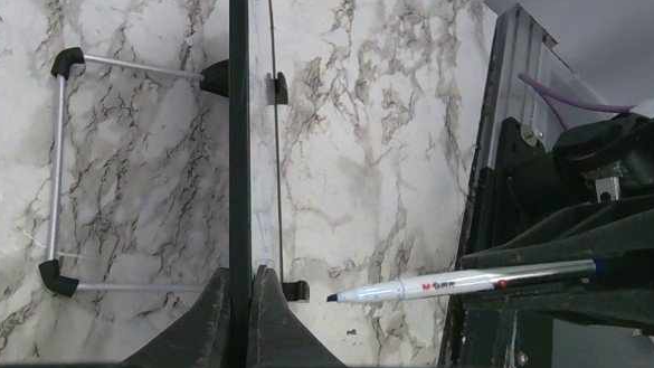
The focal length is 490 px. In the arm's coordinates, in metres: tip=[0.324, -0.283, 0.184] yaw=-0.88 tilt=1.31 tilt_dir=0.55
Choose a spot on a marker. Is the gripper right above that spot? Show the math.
Marker: pixel (457, 282)
Spot straight below the gripper: (122, 348)
Offset right in the image: about 0.110 m
Offset up in the image: about 0.017 m
Image right, in the arm's axes = (cos(yaw), sin(yaw)) = (cos(-0.88), sin(-0.88)) = (0.637, -0.771)
Image up, in the arm's axes = (-sin(yaw), cos(yaw)) = (0.771, 0.637)
Move = offset right * image right + offset up * image up = 0.110 * (0.637, -0.771) + 0.017 * (0.771, 0.637) = (0.083, -0.074) m
Target = tip + move = (0.324, -0.283) + (0.083, -0.074) = (0.407, -0.357) m
Distance to move = sqrt(0.083^2 + (-0.074)^2) = 0.111 m
Lined up (within 0.02 m)? 0.111 >= 0.02, so no
